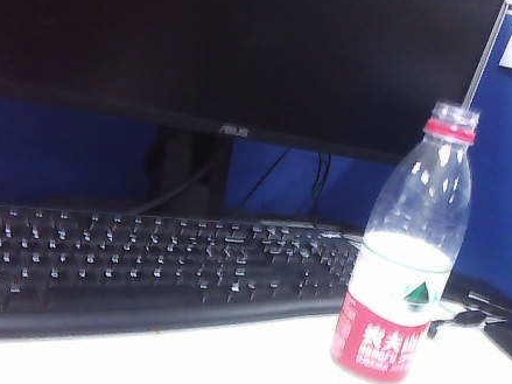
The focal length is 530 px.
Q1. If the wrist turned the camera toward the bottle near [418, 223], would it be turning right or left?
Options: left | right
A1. right

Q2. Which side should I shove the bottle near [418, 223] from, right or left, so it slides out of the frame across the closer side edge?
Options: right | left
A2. left

